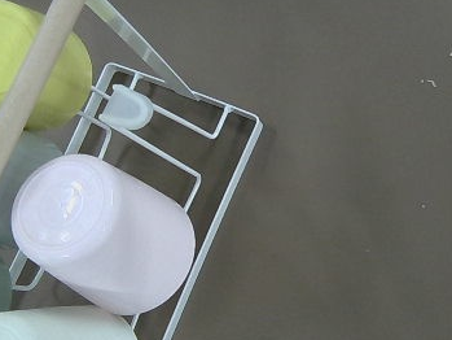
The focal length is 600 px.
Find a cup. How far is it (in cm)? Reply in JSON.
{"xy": [90, 223], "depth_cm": 28.4}
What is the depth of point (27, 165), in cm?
33.6
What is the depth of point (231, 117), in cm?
45.7
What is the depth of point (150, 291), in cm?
33.2
